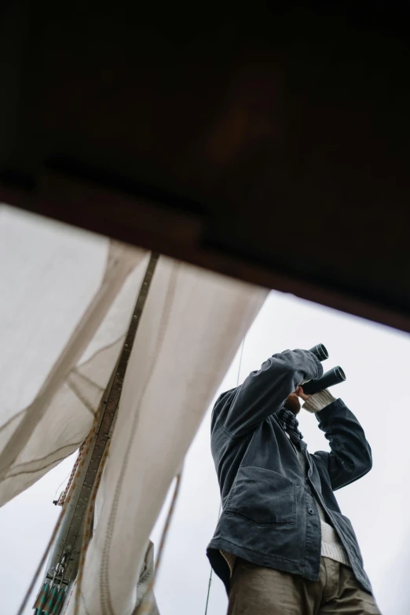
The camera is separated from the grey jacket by 74.7 in.
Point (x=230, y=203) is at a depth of 42.2 in.
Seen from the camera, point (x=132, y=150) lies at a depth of 41.0 in.
